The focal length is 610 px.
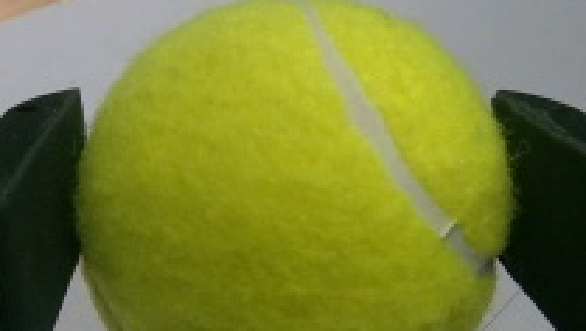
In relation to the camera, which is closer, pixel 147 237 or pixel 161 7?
pixel 147 237

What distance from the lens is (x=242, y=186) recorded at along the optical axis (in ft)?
0.258

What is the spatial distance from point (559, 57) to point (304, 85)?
0.407 meters

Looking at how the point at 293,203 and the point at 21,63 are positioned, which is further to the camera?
the point at 21,63

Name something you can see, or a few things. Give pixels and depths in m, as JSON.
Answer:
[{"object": "yellow-green tennis ball", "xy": [290, 208], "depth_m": 0.078}]

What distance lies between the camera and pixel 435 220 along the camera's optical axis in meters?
0.083

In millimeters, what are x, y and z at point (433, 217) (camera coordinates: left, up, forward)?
(-19, -7, 83)

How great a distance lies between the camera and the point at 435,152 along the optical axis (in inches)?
3.31

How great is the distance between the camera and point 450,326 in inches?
3.46

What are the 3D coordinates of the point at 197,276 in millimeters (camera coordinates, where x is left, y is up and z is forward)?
(13, -15, 81)

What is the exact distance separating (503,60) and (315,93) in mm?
371

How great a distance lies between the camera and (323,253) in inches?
3.10

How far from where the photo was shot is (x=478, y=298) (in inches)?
3.59

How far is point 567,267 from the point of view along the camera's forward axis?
3.61 inches

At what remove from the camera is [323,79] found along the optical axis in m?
0.083

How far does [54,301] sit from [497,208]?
68 mm

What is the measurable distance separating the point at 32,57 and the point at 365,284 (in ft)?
1.002

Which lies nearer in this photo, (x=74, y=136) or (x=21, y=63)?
(x=74, y=136)
